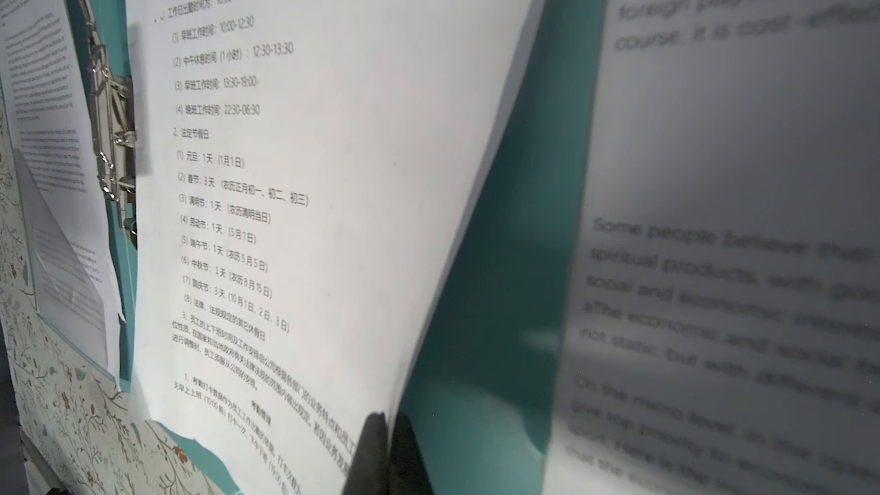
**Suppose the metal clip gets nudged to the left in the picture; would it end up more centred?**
No

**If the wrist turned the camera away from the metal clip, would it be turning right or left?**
Right

